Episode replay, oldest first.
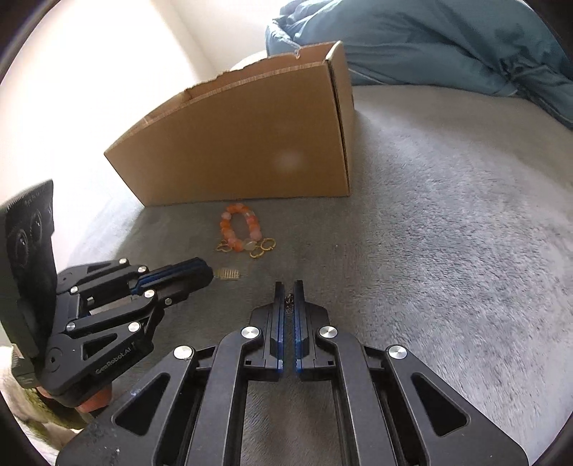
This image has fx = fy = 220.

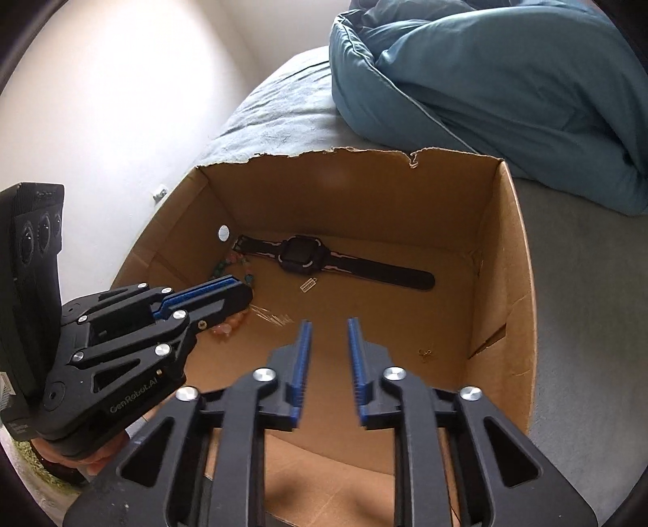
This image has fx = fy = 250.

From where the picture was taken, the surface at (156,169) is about 1000 millimeters away.
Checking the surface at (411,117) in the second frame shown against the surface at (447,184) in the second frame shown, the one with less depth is the surface at (447,184) in the second frame shown.
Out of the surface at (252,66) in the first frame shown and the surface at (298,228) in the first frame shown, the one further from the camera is the surface at (252,66) in the first frame shown.
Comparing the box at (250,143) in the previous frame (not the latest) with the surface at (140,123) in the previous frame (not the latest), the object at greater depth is the surface at (140,123) in the previous frame (not the latest).
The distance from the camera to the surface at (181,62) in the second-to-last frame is 1245 millimeters.
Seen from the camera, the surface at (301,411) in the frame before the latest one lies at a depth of 90 millimeters.
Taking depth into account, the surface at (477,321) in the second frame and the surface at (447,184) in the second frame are 107 millimeters apart.
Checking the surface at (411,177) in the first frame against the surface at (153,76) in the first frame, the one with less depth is the surface at (411,177) in the first frame.
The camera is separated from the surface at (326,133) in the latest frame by 411 millimeters.
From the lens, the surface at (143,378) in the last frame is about 68 millimeters away.
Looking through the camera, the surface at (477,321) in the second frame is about 167 millimeters away.
